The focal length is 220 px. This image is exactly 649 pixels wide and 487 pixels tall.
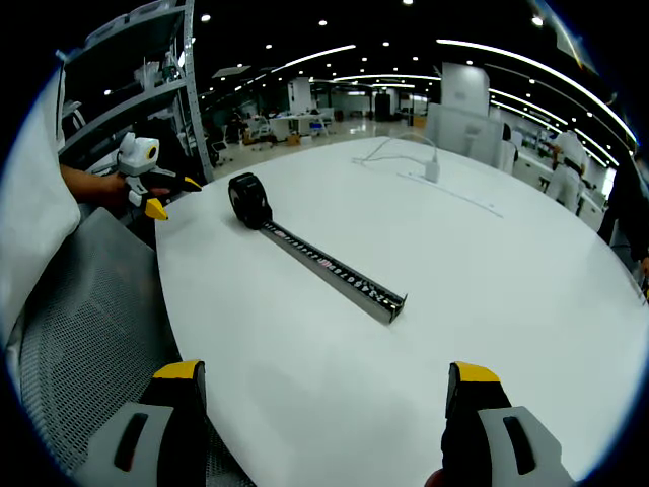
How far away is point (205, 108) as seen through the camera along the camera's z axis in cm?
371.9

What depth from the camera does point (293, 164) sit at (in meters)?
0.556

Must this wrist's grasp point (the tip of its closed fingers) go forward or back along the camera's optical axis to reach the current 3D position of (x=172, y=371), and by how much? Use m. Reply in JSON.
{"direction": "back", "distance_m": 0.048}

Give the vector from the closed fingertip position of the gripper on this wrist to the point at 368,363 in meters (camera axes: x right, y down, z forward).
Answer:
(0.031, 0.028, 0.039)

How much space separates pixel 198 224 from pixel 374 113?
6079 mm

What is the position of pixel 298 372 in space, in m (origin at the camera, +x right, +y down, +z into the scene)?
(-0.024, 0.096, 0.162)

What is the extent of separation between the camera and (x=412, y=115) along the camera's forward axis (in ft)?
14.354

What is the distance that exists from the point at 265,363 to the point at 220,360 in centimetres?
4.5

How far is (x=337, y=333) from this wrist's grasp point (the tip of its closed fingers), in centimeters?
6.4

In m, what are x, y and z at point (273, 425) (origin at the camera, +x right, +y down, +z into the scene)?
(-0.042, 0.130, 0.126)

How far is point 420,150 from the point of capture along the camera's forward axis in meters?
0.673

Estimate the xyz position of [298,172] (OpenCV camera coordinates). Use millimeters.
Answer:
(-71, -211, 500)

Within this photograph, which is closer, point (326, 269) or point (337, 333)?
point (337, 333)

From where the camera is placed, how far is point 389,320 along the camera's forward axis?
0.623 feet

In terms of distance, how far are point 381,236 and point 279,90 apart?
6223 mm

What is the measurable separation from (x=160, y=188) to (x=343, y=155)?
0.500 m

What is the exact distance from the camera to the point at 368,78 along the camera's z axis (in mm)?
4249

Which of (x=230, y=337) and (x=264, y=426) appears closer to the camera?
(x=264, y=426)

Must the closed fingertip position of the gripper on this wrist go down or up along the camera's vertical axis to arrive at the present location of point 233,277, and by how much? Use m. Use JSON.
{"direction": "up", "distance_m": 0.038}

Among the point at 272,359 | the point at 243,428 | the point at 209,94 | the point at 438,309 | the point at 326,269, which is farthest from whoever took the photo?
the point at 209,94

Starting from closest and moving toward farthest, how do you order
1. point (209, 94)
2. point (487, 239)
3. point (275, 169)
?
point (487, 239) < point (275, 169) < point (209, 94)

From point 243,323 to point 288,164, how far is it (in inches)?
19.20

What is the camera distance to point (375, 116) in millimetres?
4823

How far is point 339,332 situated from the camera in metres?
0.190

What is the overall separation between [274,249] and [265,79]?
20.492 feet

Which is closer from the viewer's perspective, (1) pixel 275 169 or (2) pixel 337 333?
(2) pixel 337 333

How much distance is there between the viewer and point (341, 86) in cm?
446.7
